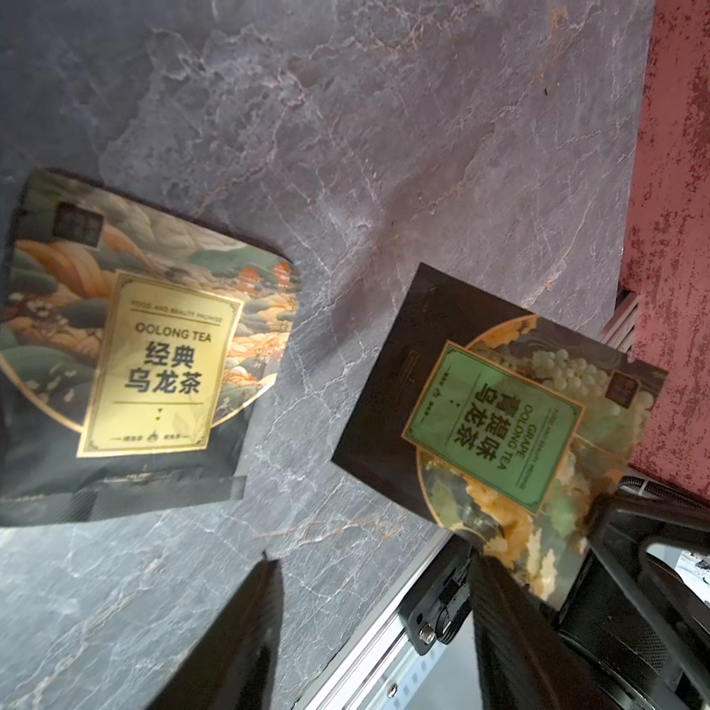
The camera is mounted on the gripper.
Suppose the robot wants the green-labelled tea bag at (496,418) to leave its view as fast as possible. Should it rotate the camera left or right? left
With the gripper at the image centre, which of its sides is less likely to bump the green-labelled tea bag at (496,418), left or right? left
